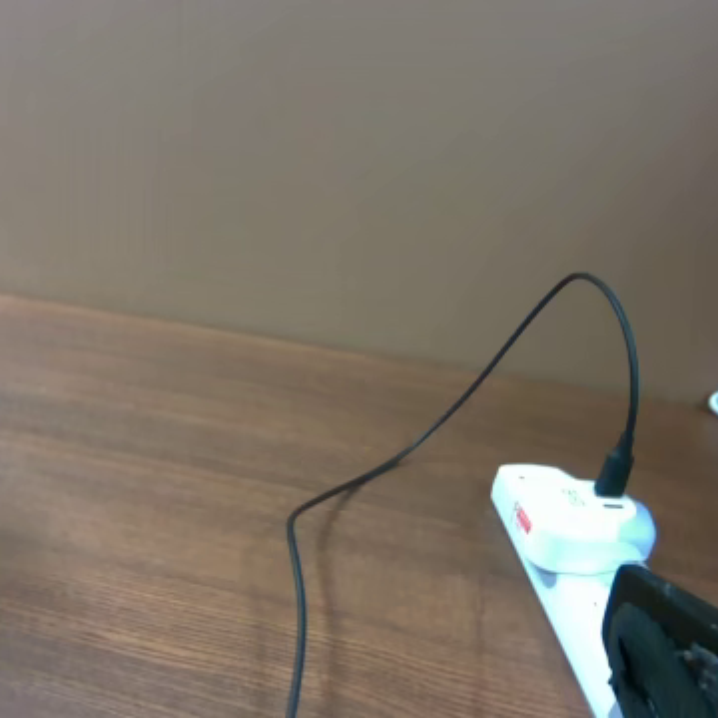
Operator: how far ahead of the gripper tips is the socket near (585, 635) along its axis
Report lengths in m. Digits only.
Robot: 0.153
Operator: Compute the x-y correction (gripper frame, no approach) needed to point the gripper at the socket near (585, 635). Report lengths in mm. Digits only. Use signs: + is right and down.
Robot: [138, 177]
